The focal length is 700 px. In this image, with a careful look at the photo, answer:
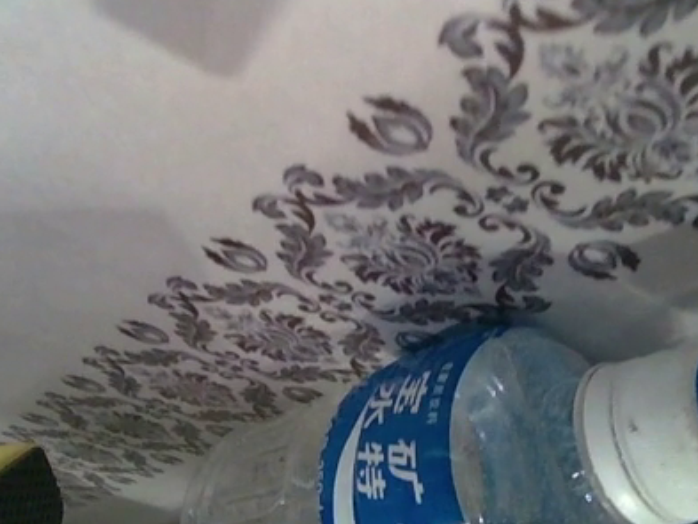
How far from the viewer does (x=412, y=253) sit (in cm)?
15.2

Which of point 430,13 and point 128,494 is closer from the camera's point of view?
point 430,13

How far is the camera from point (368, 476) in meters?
0.152

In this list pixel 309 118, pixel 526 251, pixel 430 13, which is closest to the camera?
pixel 430 13

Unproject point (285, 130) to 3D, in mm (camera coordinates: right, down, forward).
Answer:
(-11, -24, 125)

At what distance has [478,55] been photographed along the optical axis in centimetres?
10.4

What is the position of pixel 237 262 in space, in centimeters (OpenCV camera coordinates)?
(-2.6, 0.0, 16.6)

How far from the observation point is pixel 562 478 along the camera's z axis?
5.37 inches

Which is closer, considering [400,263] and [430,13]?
[430,13]

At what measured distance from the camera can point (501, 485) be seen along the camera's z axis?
0.136 meters

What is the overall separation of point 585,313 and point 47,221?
126 millimetres

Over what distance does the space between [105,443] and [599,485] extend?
0.239 m

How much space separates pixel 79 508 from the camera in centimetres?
43.8

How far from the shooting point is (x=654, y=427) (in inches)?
4.72

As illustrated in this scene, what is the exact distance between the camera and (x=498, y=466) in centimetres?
13.7

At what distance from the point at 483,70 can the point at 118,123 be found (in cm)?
6.8

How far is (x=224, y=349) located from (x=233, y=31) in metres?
0.121

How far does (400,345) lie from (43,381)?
0.141 metres

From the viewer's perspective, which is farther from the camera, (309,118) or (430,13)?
(309,118)

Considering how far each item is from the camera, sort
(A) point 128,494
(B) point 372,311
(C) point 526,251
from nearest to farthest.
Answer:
(C) point 526,251 < (B) point 372,311 < (A) point 128,494

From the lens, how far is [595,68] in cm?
10.2

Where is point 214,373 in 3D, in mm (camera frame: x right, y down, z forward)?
(-42, 35, 227)

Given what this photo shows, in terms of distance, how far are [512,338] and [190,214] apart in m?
0.075
